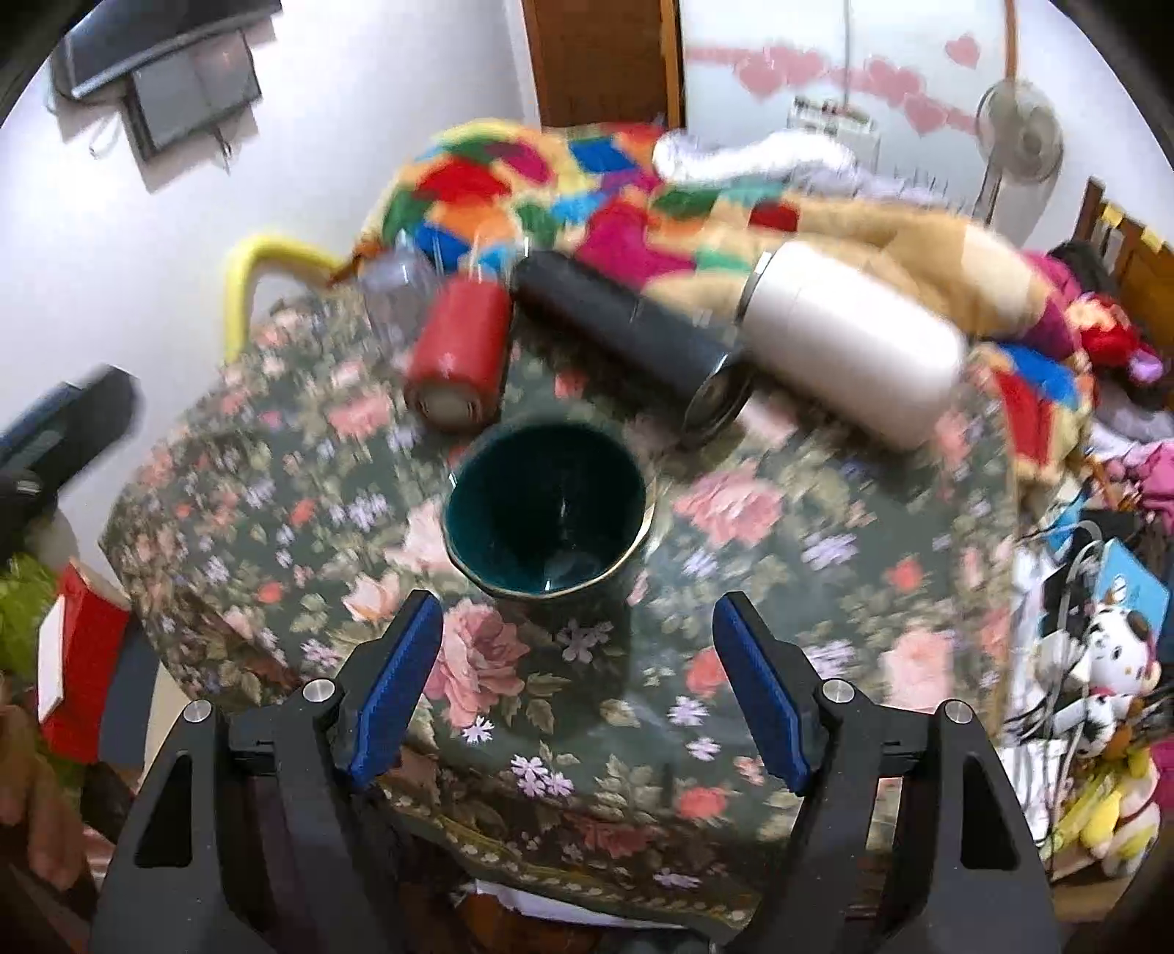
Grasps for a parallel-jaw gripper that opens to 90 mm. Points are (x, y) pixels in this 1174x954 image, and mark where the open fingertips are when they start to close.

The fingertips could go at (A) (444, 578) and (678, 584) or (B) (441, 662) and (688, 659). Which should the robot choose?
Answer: A

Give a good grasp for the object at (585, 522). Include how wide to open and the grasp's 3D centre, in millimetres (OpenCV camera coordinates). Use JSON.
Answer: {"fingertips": [[468, 596], [664, 524]], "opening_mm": 90, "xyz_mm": [-3, 32, 190]}

